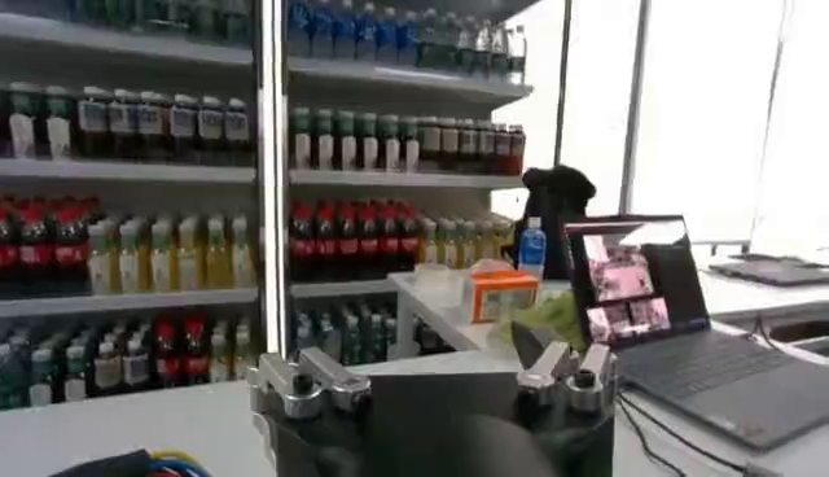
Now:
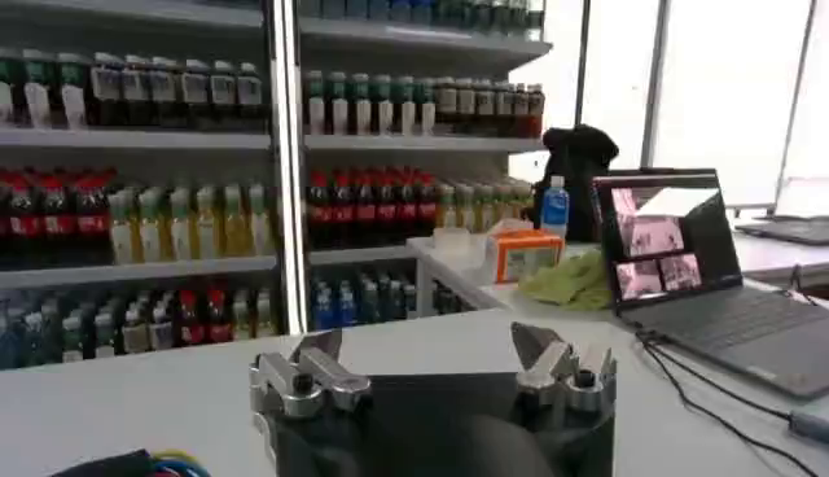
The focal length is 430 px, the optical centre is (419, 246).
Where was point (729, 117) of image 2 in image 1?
[704, 156]
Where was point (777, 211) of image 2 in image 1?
[751, 250]
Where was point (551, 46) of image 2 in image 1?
[531, 88]
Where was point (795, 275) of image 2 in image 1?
[759, 319]
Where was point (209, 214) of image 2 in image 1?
[190, 245]
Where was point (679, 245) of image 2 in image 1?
[649, 289]
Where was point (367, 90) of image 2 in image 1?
[352, 127]
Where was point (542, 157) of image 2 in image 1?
[523, 193]
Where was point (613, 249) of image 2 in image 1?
[584, 295]
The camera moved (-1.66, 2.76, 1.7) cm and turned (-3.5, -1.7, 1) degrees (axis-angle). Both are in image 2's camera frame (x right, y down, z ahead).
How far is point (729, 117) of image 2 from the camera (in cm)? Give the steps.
In image 1: (704, 156)
Lens distortion: small
Corrected for the turn = (704, 156) rotated by (3.5, 1.7, -1) degrees = (725, 121)
Disparity in x = 725 − 729 = -4 px, too small to triangulate
Depth ≈ 269.2 cm
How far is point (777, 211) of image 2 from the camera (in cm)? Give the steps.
In image 1: (751, 250)
Lens distortion: small
Corrected for the turn = (751, 250) rotated by (3.5, 1.7, -1) degrees = (772, 217)
Disparity in y = 217 − 211 = 6 px, too small to triangulate
Depth ≈ 301.2 cm
